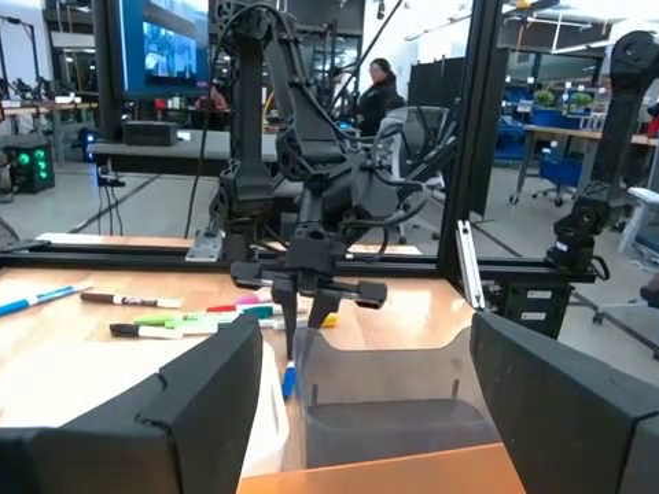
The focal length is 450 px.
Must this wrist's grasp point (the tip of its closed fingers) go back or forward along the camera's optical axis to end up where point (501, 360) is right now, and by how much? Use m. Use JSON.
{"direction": "back", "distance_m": 0.019}

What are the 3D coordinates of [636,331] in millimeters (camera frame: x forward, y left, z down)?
(2383, -1643, 453)

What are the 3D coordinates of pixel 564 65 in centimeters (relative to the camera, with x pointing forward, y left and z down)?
(513.5, -270.5, -209.2)

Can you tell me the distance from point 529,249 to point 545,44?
296.2cm

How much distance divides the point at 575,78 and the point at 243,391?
20.009 feet

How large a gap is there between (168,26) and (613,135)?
3.530ft

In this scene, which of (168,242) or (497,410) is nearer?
(497,410)

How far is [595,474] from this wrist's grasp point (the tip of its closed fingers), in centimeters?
5.6

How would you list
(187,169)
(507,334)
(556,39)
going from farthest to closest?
(556,39) → (187,169) → (507,334)

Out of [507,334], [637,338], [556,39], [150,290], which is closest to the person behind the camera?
[507,334]

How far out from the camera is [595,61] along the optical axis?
4979mm

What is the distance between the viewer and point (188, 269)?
0.713m

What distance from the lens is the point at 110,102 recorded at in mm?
1023

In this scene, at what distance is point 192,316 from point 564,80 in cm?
578.0

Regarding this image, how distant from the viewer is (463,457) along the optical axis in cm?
30.7

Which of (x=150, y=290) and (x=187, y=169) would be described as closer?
(x=150, y=290)

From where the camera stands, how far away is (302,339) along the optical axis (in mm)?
396

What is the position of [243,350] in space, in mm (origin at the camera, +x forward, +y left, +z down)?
(87, 17, 20)

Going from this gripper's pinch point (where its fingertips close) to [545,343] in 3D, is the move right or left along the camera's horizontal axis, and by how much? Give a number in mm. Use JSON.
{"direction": "right", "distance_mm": 33}

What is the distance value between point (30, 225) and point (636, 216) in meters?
3.957

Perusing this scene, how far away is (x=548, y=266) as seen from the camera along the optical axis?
81.5cm

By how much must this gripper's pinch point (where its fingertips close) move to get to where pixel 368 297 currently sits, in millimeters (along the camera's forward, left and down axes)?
(383, -35, 35)

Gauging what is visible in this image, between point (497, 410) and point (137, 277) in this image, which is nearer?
point (497, 410)

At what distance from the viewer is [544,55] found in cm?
518.7

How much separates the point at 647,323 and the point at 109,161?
2776 mm

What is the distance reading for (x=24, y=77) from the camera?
4819mm

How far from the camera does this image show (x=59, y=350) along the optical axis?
13.45 inches
